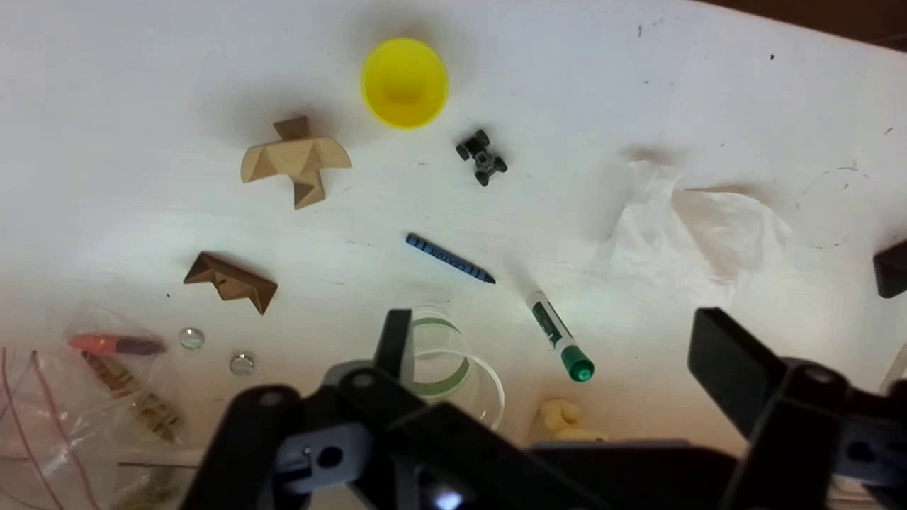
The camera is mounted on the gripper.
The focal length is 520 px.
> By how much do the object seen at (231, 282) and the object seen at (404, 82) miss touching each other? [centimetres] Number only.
15.8
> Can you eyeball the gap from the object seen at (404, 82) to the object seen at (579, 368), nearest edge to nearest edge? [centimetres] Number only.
17.2
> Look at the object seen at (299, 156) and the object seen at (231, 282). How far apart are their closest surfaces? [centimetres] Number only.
6.9
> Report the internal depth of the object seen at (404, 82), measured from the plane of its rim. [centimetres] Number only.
2.6
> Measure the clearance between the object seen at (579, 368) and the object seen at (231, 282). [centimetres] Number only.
20.9
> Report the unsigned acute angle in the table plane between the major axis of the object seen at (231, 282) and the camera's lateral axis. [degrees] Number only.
30
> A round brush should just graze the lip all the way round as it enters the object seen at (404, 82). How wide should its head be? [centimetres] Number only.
5.2
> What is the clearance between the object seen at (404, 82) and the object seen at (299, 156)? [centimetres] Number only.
3.3
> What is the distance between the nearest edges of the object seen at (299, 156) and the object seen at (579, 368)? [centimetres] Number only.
18.8
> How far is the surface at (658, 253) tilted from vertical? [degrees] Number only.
76
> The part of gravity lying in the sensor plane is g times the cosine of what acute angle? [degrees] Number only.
69
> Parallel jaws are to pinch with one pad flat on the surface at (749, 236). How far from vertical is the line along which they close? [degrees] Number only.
25
